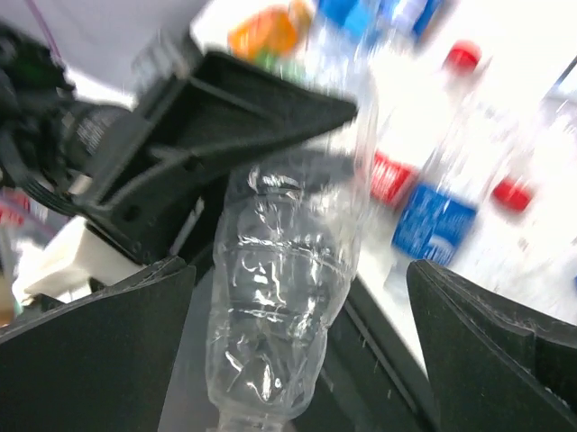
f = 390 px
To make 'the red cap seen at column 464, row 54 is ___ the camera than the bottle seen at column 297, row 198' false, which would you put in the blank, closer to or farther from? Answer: closer to
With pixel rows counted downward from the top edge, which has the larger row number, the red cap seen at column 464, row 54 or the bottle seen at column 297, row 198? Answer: the bottle
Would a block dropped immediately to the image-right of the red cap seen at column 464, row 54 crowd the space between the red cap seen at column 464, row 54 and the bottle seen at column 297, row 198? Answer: no
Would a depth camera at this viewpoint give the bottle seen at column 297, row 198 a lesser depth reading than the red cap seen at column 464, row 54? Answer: yes
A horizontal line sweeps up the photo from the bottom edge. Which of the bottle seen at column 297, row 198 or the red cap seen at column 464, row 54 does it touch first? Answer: the bottle
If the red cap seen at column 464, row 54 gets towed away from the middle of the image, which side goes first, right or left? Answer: right
